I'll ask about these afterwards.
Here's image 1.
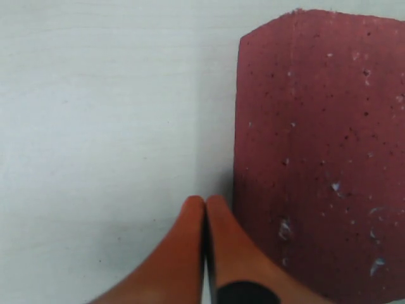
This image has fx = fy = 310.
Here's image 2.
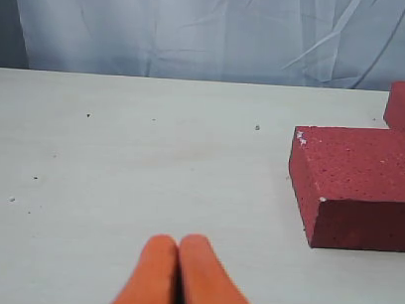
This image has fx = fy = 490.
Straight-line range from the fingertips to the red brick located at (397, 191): 31.9 cm.
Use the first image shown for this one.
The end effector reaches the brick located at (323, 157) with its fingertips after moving 3.9 cm right, 2.9 cm up and 0.5 cm back.
